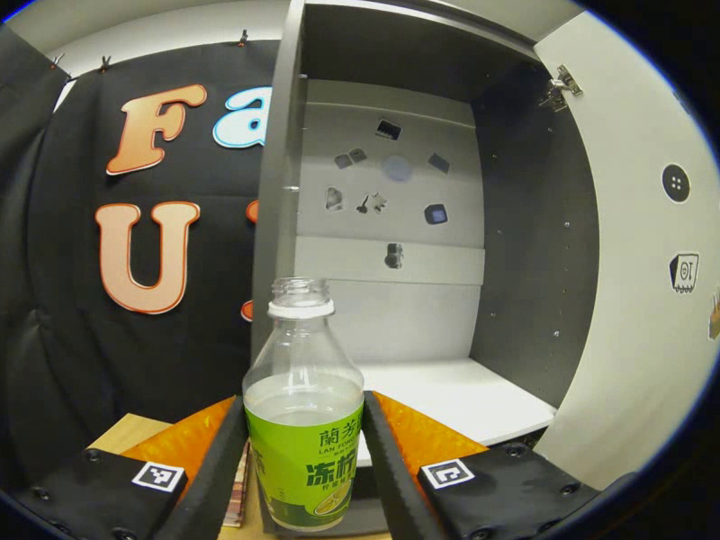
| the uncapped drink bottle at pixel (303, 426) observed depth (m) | 0.102 |
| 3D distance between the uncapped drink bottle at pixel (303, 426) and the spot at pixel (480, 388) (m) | 0.395 |
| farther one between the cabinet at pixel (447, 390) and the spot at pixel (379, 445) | cabinet at pixel (447, 390) |
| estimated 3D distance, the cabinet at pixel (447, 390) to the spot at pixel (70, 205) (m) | 1.091 |
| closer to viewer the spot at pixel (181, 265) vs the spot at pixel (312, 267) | spot at pixel (312, 267) |
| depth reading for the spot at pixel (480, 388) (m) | 0.399 |
